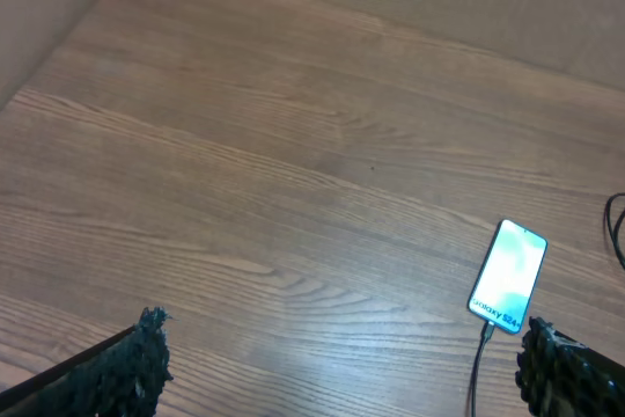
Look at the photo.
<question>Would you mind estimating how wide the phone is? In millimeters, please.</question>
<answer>76 millimetres</answer>
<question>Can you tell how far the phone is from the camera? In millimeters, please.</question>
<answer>551 millimetres</answer>
